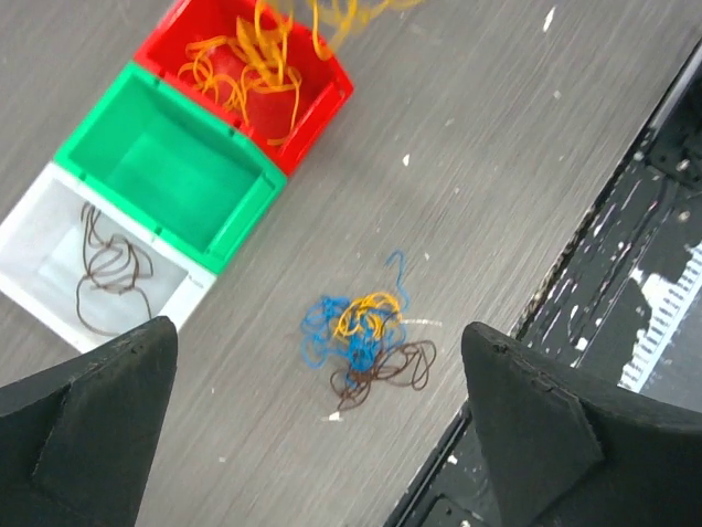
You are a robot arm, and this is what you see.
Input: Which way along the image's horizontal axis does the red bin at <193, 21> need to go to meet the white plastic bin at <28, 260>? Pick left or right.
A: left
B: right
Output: A
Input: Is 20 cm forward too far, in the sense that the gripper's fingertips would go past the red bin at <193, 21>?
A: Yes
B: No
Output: B
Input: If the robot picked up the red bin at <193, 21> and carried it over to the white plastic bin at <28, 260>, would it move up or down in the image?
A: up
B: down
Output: B
